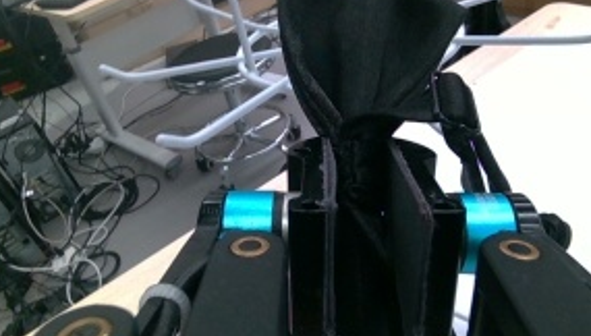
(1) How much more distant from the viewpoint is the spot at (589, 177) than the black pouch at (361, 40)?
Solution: 27.4 cm
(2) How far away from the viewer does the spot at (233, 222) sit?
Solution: 8.7 cm
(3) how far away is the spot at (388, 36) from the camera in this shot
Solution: 10.1 cm
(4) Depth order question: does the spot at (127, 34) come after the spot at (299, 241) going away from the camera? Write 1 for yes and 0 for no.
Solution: 1
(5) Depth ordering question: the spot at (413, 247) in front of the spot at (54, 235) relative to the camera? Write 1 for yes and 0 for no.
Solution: 1
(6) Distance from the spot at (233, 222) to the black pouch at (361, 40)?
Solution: 4.9 cm
